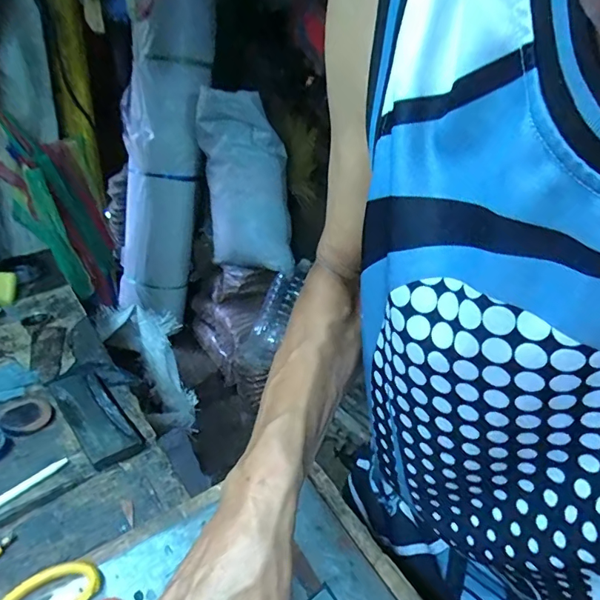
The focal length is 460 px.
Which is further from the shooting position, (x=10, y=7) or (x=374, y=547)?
(x=10, y=7)

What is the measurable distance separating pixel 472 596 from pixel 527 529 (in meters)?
0.200

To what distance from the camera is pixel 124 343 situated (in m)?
1.006

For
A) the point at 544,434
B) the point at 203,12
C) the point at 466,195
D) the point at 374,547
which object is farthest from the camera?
the point at 203,12

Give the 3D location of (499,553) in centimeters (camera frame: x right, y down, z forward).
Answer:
(12.6, 16.0, 28.8)

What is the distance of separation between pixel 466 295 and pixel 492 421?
73 mm

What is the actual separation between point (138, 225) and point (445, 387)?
1.835m

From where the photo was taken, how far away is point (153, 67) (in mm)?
1678

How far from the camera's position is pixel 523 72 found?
0.182 m

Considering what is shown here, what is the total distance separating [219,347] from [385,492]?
153.4 cm

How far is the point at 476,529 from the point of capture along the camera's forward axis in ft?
0.994

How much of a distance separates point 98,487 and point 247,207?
4.430ft

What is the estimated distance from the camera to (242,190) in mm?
1704

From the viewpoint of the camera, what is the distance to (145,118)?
1754 mm

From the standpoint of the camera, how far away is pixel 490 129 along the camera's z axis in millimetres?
196

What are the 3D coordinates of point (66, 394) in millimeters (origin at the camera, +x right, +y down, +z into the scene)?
(-280, 113, 547)

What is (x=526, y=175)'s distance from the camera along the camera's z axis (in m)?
0.184

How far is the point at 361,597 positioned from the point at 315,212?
160.7 cm

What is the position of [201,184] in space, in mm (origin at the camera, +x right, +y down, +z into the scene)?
(-431, -509, 2000)

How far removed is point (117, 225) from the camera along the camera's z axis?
227.4 centimetres

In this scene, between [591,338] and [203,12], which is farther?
[203,12]

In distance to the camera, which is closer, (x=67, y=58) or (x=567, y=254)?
(x=567, y=254)

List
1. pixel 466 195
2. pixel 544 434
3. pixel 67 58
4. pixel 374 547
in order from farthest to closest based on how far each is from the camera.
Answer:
pixel 67 58 > pixel 374 547 > pixel 544 434 > pixel 466 195
